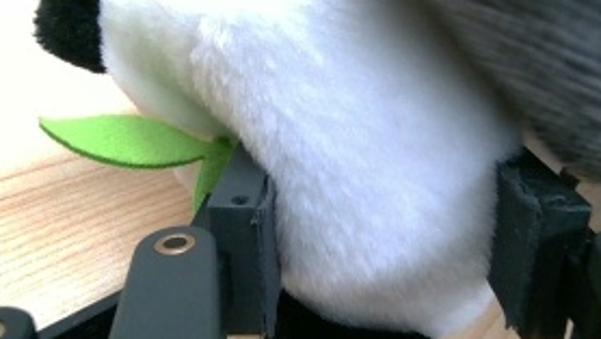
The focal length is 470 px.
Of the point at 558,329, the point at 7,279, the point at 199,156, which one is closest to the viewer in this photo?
the point at 558,329

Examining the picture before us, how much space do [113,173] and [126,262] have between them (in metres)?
0.032

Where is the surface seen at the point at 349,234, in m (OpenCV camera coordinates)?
(0.009, 0.012, 0.090)

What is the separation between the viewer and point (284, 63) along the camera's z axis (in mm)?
90

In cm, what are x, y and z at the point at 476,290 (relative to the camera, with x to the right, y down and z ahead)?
(3.6, 2.4, 9.3)

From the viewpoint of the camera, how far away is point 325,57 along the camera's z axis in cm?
8.8

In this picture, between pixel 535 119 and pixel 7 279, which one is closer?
pixel 535 119

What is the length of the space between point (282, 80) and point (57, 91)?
11.9 centimetres

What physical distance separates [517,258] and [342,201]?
3.3cm

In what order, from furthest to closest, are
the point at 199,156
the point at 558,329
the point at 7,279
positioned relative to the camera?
1. the point at 7,279
2. the point at 199,156
3. the point at 558,329

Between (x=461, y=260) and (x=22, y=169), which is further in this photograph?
(x=22, y=169)

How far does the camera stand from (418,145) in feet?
0.303

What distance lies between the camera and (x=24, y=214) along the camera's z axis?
146 millimetres

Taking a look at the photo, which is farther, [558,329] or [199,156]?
[199,156]

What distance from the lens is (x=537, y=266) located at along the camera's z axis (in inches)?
2.93

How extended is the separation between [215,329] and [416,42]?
56mm

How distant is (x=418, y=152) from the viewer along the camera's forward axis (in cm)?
9.3

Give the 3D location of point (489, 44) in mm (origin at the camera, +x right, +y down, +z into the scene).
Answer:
(35, -23, 85)

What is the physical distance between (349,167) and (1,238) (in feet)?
0.359

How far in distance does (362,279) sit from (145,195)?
0.313ft

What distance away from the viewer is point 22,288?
134mm

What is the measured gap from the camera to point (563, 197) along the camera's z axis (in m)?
0.074

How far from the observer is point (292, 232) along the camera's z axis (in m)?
0.087
